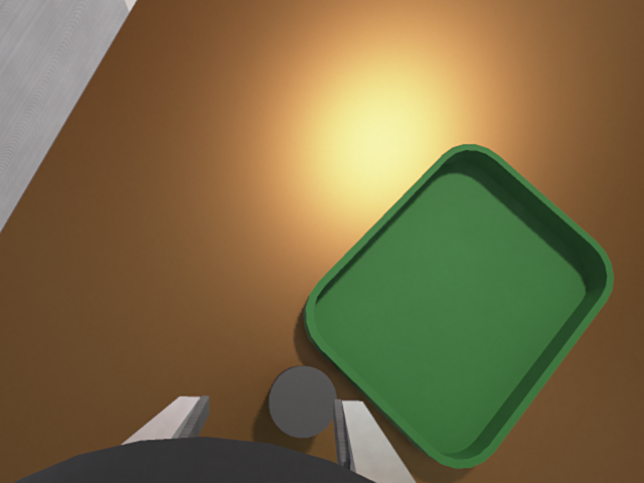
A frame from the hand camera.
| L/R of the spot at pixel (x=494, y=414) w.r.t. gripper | Right |
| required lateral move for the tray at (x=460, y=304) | Right |
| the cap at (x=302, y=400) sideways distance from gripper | 7 mm right |
